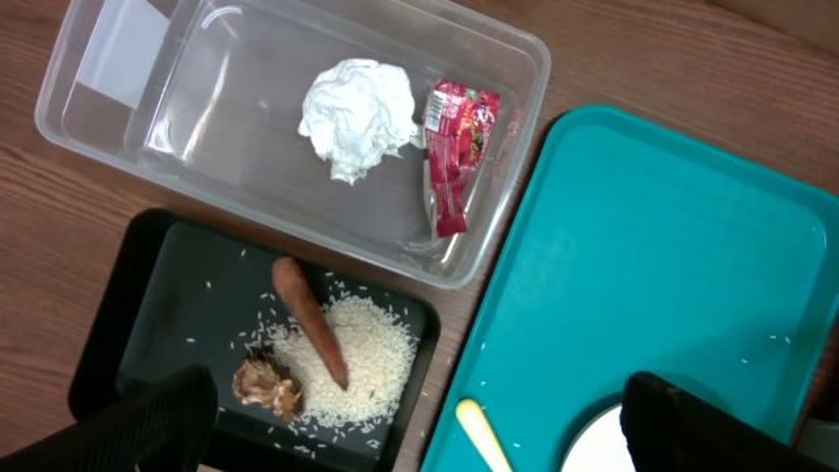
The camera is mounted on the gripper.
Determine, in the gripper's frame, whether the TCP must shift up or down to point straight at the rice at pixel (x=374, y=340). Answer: down
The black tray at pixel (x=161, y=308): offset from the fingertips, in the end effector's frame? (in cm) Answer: left 23.4, down 15.3, forward 24.3
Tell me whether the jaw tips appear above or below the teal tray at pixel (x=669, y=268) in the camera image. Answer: below
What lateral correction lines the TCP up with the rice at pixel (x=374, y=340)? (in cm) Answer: left 4.3
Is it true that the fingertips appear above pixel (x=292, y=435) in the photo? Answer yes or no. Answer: yes
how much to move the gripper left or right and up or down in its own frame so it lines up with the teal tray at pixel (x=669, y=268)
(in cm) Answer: right 23.2, down 12.8
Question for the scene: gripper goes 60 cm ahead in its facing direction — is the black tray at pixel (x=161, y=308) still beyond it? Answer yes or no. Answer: no
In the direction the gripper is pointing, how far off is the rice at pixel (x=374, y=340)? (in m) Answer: 0.233
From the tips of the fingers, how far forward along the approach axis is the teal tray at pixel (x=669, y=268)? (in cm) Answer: 27.4
